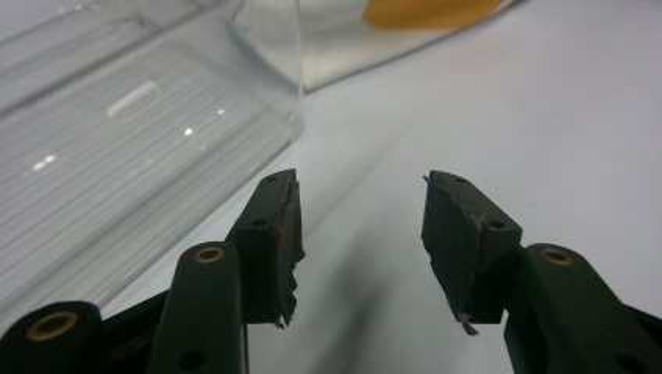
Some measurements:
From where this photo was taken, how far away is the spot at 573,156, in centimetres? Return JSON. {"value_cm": 16.6}
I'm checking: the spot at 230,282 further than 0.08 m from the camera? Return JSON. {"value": false}
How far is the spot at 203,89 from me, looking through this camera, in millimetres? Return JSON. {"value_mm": 184}
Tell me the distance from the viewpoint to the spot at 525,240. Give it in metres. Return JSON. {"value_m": 0.140}
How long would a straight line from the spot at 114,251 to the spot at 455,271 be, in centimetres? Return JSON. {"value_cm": 12.8}
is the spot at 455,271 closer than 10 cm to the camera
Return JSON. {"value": true}
